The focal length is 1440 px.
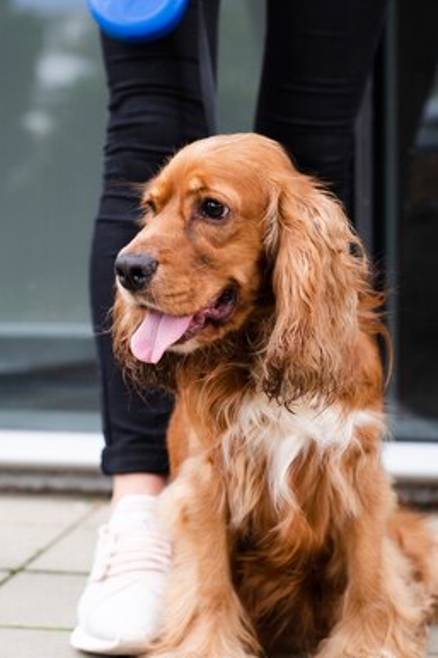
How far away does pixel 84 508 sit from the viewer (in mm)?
3645

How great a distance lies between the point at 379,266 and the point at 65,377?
98 cm

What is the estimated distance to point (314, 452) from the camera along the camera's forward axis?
94.1 inches

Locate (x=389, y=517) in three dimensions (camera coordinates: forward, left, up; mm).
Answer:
(2549, -301, -332)

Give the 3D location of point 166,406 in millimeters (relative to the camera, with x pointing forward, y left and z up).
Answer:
(2761, 101, -148)

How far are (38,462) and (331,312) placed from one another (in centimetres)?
168

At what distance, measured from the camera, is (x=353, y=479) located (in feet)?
7.97

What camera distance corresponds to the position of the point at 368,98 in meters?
4.05

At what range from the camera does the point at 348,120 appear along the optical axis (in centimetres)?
279

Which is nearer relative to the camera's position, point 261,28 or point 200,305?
point 200,305

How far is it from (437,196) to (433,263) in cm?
19

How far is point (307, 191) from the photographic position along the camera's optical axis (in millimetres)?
2373

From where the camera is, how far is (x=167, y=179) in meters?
2.34

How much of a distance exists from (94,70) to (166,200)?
1960 mm

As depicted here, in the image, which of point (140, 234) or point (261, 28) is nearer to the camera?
point (140, 234)

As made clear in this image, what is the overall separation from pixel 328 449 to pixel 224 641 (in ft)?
1.19

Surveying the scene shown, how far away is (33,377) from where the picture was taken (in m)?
4.30

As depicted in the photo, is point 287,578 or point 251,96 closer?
point 287,578

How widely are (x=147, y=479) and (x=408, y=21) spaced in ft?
6.22

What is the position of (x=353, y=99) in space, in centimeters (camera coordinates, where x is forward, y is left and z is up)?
(277, -26, 44)

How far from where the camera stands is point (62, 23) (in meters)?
4.20
